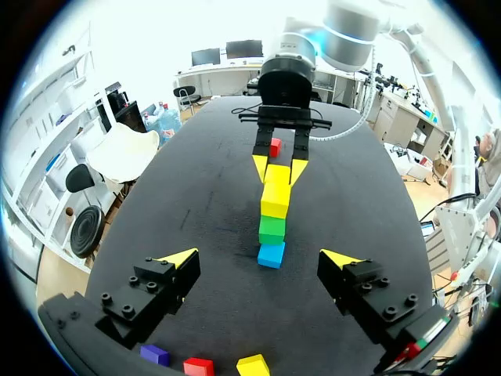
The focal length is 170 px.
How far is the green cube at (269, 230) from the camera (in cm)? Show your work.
Real size ≈ 3.0 cm
Endpoints: (259, 229), (284, 232)
Apparent size = √((284 − 259)² + (232 − 229)²) = 25 px
Depth = focal length × real size ÷ apparent size = 170 × 3.0 ÷ 25 = 20.4 cm
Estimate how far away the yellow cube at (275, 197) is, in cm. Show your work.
Real size ≈ 3.9 cm
Endpoints: (272, 216), (278, 183)
Apparent size = √((278 − 272)² + (216 − 183)²) = 34 px
Depth = focal length × real size ÷ apparent size = 170 × 3.9 ÷ 34 = 19.5 cm
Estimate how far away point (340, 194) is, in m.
0.297
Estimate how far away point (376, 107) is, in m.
1.624
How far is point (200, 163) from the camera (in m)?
0.360
